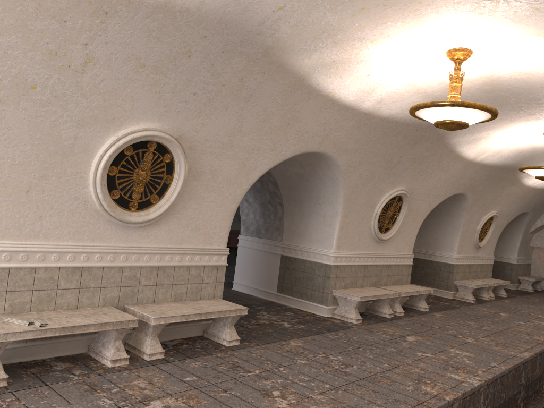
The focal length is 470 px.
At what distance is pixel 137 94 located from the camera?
4964 mm

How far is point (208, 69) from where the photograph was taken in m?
5.16

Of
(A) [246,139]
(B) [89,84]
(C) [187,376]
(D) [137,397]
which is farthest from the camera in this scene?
(A) [246,139]

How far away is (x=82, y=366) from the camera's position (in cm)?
489

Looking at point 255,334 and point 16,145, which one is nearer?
point 16,145

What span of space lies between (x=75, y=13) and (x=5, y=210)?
2.01 m

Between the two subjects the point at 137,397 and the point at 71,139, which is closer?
the point at 137,397

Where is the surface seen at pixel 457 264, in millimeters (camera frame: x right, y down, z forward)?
(5259, 1708, 13345)

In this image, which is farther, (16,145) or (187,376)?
(187,376)

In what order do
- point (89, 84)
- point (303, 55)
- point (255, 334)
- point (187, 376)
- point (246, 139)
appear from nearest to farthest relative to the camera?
point (89, 84) < point (187, 376) < point (303, 55) < point (246, 139) < point (255, 334)

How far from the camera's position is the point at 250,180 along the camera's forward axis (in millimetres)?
6785

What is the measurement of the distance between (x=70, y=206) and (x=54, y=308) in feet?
3.61

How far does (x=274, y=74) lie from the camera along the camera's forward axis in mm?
5630

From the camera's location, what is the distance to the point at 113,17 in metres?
4.20

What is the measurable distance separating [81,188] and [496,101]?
6315 mm

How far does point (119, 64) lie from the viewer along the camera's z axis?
4614mm

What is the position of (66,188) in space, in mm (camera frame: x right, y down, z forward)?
(-2173, -160, 4974)

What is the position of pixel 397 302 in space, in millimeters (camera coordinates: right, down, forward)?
(2616, 2050, 9852)

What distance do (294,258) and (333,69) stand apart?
14.8ft

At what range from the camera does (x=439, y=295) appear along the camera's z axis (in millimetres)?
13447

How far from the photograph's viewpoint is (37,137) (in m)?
4.59

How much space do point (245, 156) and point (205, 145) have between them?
72 centimetres

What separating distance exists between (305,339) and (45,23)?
5.26 meters
